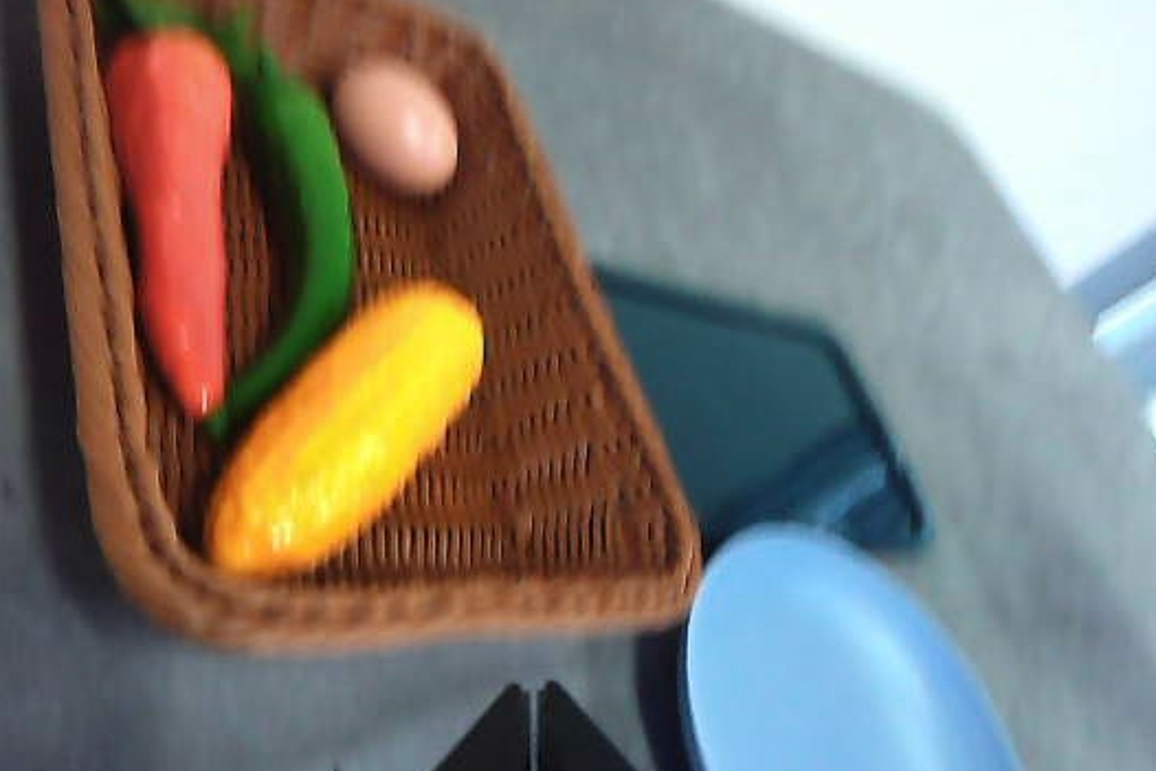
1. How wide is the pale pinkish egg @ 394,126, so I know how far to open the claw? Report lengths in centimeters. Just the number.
6.3
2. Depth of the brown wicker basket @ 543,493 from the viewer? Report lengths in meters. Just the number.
0.372
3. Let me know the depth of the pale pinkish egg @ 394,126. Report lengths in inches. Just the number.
16.3
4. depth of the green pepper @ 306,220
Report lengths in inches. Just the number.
14.0
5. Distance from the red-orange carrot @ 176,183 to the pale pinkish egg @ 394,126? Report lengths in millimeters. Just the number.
121
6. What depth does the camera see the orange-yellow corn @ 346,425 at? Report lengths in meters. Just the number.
0.293
